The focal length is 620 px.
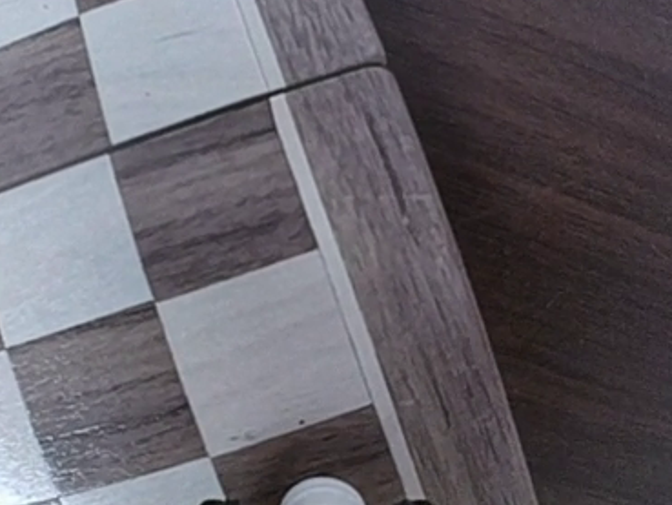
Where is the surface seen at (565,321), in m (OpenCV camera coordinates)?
(0.054, 0.017, 0.138)

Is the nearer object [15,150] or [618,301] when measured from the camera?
[15,150]

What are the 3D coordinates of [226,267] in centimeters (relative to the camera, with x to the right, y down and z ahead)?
(-1.9, 0.3, 10.7)

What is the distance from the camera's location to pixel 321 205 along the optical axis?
0.358 ft

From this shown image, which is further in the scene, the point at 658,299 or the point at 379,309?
the point at 658,299

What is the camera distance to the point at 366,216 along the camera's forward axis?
110 mm

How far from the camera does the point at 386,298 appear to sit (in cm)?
10.9

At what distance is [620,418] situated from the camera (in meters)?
0.138

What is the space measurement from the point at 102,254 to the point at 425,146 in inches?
2.92

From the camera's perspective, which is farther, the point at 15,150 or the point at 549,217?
the point at 549,217

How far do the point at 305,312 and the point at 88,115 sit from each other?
5.4cm

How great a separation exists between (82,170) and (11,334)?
3.3cm

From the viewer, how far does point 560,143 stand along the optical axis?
0.463 ft

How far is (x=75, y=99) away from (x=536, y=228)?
0.104 meters

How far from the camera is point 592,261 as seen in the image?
0.140 meters

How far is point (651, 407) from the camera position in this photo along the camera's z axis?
0.455 feet

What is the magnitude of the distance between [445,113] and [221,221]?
0.201 feet

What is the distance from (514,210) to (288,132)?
2.32 inches

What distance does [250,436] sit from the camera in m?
0.106

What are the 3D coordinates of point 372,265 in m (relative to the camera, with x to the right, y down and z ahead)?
(0.006, 0.002, 0.109)

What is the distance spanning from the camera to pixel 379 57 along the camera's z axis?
0.112 metres
